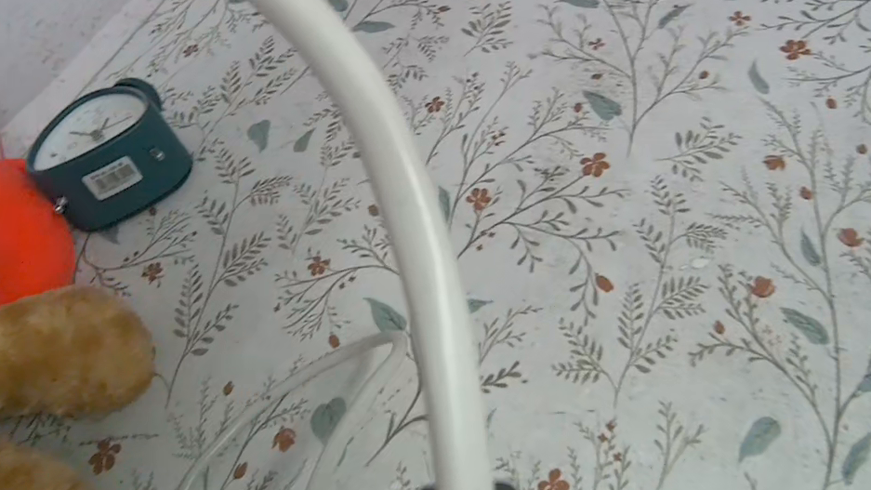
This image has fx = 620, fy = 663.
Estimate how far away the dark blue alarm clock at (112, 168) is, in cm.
42.3
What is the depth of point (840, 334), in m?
0.304
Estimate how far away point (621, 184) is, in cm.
38.0
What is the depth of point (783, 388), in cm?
29.3
